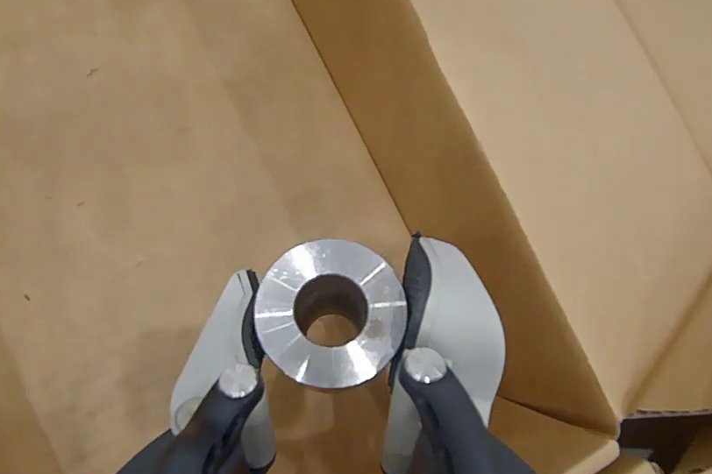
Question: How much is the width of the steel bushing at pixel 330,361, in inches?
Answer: 1.6

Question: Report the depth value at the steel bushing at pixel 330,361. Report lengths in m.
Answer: 0.107

